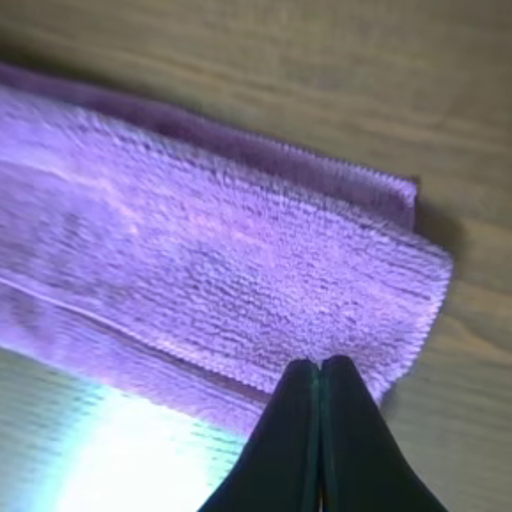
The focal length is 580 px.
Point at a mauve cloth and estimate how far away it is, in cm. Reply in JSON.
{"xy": [169, 254], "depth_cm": 23.2}
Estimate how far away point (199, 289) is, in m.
0.231
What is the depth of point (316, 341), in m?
0.227
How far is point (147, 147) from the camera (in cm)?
22.1
